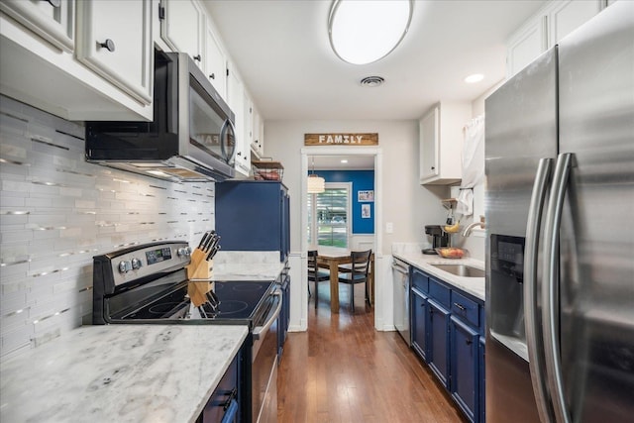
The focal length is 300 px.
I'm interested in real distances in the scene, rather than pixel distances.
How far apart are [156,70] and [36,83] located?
388 millimetres

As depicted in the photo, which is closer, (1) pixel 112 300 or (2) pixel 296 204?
(1) pixel 112 300

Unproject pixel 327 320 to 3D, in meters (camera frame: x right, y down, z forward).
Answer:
(0.13, 1.37, 3.71)

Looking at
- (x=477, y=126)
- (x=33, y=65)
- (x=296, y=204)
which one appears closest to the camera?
(x=33, y=65)

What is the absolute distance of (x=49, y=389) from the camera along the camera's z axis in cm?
70

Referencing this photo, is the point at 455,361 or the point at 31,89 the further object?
the point at 455,361

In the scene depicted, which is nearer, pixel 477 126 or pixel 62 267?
pixel 62 267

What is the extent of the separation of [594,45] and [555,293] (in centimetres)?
61

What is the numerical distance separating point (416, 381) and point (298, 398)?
94 centimetres

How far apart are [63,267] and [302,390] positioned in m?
1.83

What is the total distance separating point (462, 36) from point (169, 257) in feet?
7.15

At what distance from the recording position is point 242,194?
2.67 m

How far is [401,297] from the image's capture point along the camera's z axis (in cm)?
310

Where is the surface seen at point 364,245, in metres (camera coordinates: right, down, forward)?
(1.12, 0.80, 7.02)

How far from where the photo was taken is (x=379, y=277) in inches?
135

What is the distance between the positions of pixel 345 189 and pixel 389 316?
4.12 metres

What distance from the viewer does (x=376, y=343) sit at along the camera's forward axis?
9.98ft

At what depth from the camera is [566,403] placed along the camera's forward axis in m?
0.72

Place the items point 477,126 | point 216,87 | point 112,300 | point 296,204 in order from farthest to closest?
point 296,204 → point 477,126 → point 216,87 → point 112,300

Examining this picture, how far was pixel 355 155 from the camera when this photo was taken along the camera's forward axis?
136 inches

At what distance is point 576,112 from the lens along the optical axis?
754 mm

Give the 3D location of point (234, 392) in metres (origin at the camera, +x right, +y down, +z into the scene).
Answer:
(-0.29, 0.63, 1.02)

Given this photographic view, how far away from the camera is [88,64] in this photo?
688 millimetres
